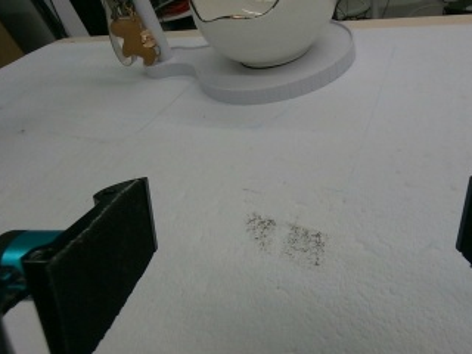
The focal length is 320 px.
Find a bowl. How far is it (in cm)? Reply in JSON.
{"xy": [261, 31], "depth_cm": 26.2}
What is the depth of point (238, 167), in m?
0.235
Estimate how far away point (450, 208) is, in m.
0.174
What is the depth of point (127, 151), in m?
0.281
